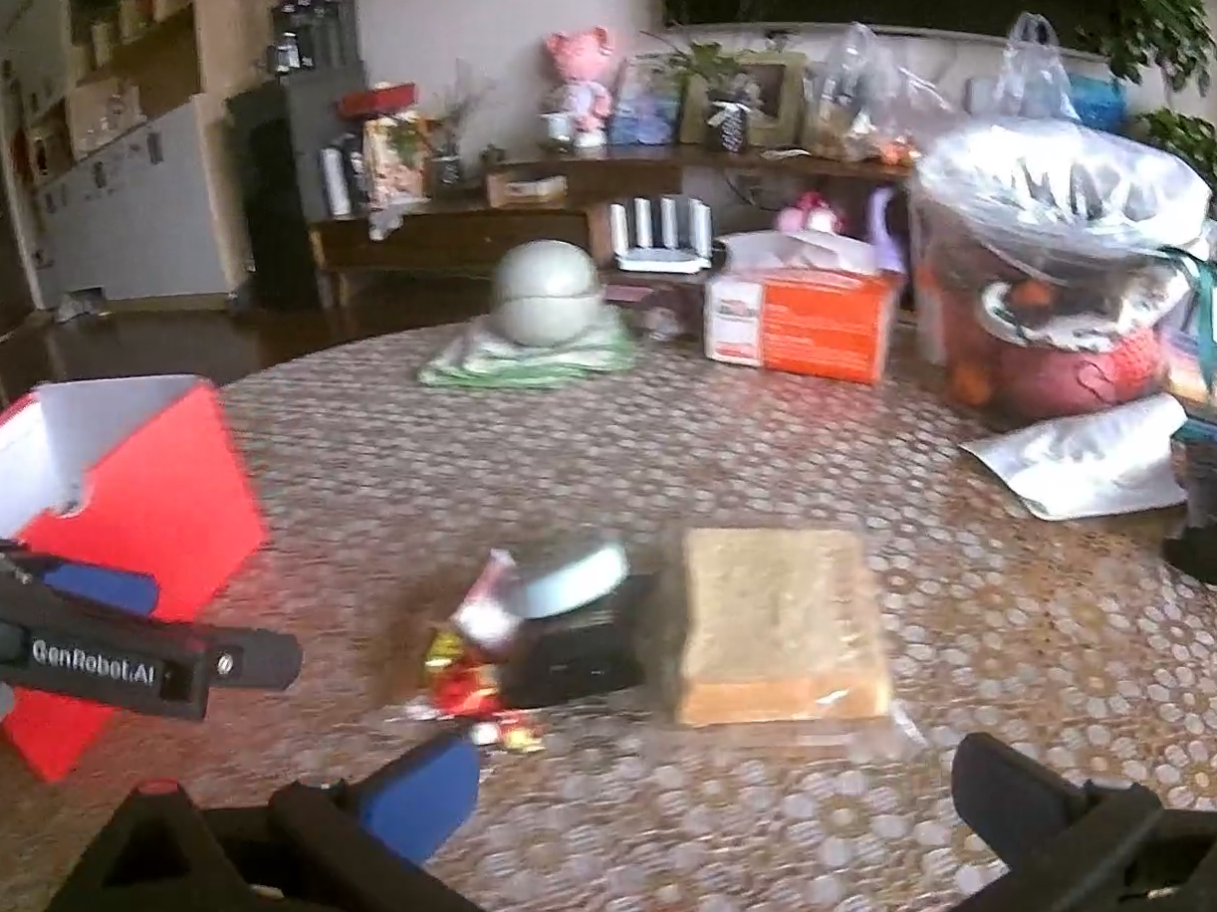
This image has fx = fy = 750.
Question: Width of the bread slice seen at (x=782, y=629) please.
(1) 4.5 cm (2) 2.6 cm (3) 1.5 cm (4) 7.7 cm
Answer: 4

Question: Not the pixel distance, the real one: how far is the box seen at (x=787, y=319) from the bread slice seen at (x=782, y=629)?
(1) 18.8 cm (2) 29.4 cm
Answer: 2

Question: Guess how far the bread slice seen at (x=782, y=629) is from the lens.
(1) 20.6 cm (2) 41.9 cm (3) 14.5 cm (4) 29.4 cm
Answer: 4

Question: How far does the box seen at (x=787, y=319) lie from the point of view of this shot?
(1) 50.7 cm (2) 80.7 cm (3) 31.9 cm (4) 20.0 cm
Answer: 1

